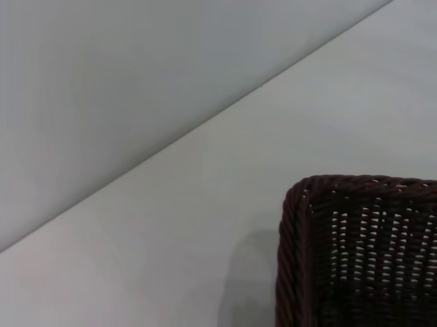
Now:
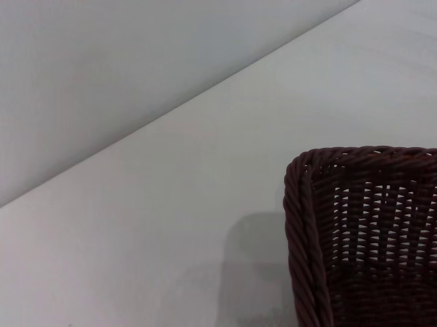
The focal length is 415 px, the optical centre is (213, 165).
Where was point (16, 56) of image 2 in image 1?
[38, 92]
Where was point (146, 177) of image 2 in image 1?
[158, 197]
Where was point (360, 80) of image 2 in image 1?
[362, 98]
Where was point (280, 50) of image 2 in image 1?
[284, 68]
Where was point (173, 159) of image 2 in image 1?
[183, 179]
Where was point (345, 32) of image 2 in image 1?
[346, 49]
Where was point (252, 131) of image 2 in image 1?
[257, 150]
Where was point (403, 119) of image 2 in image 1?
[402, 137]
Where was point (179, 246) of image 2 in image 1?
[190, 264]
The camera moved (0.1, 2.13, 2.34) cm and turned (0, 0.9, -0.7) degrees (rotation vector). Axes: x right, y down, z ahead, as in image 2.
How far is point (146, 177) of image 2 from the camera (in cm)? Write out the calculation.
Match in image 1: (158, 197)
Lens distortion: small
Without the rotation = (158, 197) rotated by (0, -0.9, 0.7) degrees = (151, 196)
Shift in y = 196 − 177 = 19 px
Pixels from centre = 196 − 165 = 31 px
Depth = (focal length × move down − pixels from centre × move ahead) ÷ shift = (415 × 2.13 − 31 × 2.34) ÷ 19 = (883.95 − 72.54) ÷ 19 = 811.41 ÷ 19 = 42.7 cm
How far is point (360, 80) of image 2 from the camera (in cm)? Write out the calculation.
Match in image 1: (362, 98)
Lens distortion: small
Without the rotation = (362, 98) rotated by (0, -0.9, 0.7) degrees = (355, 100)
Shift in y = 100 − 80 = 20 px
Pixels from centre = 100 − 165 = -65 px
Depth = (focal length × move down − pixels from centre × move ahead) ÷ shift = (415 × 2.13 − (-65) × 2.34) ÷ 20 = (883.95 − (-152.1)) ÷ 20 = 1036.05 ÷ 20 = 51.8 cm
